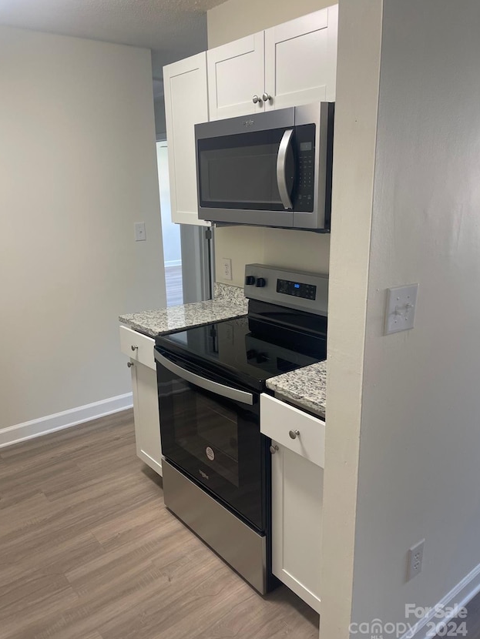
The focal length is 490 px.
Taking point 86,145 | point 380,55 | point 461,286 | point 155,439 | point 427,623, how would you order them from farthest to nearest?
point 86,145
point 155,439
point 427,623
point 461,286
point 380,55

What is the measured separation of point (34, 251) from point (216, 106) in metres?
1.50

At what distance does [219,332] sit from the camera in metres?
2.19

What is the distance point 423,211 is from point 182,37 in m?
2.37

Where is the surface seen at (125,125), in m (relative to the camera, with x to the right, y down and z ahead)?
(-0.76, -1.28, 3.23)

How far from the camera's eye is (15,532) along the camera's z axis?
2.29 metres

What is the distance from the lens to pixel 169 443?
7.44ft

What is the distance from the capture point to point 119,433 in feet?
10.5

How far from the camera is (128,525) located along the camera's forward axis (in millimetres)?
2320

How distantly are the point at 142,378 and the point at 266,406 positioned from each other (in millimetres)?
1021

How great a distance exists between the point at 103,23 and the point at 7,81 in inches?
24.6

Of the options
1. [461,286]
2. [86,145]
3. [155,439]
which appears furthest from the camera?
[86,145]

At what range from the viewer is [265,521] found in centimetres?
177

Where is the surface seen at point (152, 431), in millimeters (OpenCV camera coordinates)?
(-442, 570, 2483)

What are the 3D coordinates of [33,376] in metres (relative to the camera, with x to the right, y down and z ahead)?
(-1.31, 0.36, 3.11)

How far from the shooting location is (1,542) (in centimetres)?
223

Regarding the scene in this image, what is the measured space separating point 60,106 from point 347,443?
2.67 meters

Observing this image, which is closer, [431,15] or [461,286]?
[431,15]

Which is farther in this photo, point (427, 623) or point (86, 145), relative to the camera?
point (86, 145)

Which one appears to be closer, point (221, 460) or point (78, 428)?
point (221, 460)

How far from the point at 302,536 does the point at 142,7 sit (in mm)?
2475

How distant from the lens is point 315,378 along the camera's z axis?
1626 mm

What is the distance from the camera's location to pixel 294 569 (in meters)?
1.73
